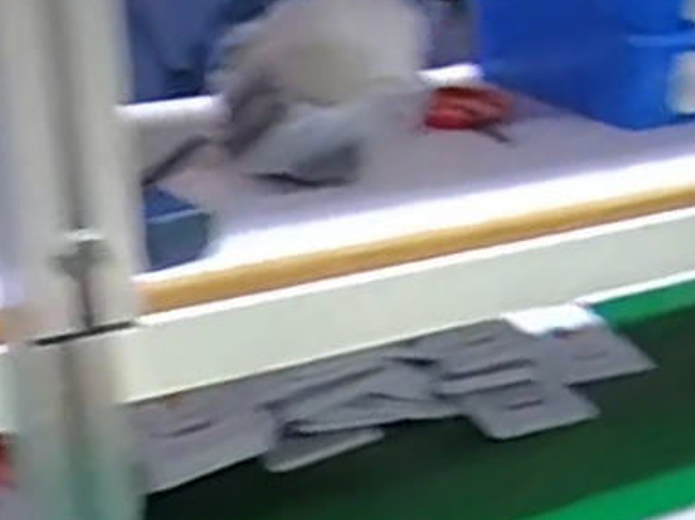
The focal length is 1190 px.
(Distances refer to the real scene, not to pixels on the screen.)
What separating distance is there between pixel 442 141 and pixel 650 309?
1.662 ft

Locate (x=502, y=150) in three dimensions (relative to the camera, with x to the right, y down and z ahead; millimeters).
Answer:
(99, -70, 758)

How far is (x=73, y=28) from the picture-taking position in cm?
39.8

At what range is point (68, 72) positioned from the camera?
0.402 m

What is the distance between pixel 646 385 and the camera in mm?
1205

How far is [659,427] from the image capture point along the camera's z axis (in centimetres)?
121.3

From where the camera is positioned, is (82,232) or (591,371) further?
(591,371)

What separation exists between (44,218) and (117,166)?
0.031 meters

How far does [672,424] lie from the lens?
1.203 meters

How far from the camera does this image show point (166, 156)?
65.7cm

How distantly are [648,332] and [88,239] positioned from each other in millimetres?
853

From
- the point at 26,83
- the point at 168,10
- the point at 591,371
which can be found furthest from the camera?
the point at 168,10

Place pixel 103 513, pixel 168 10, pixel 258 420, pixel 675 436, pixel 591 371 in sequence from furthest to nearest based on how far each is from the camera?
pixel 168 10, pixel 675 436, pixel 591 371, pixel 258 420, pixel 103 513

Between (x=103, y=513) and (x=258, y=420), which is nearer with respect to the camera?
(x=103, y=513)

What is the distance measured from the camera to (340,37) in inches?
26.11

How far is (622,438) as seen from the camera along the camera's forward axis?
123.9 centimetres

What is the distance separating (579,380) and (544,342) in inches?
1.67

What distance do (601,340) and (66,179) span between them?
651 millimetres

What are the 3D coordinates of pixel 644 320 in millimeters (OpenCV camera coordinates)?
(295, 60, 1167)

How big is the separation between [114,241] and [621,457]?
0.934 metres

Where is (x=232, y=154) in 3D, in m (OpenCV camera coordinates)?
(-0.061, -0.057, 0.646)

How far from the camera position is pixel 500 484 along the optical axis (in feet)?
3.484
